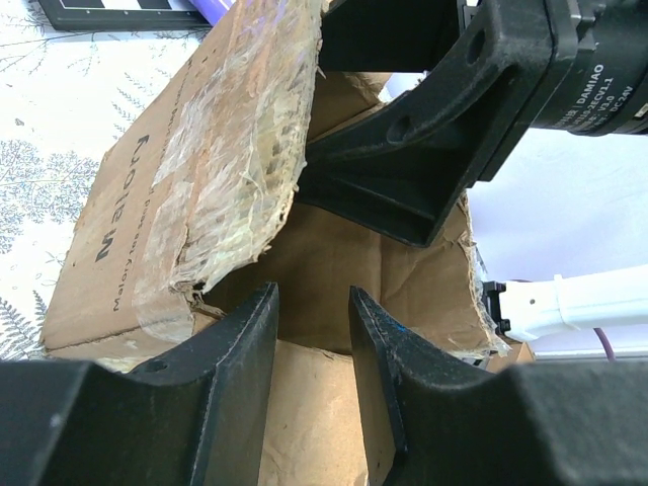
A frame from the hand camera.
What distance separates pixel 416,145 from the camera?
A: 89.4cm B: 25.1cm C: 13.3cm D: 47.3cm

C

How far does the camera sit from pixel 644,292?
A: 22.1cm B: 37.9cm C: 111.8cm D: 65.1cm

B

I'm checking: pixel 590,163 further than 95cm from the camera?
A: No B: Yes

A

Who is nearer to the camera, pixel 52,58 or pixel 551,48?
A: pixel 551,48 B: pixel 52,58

A

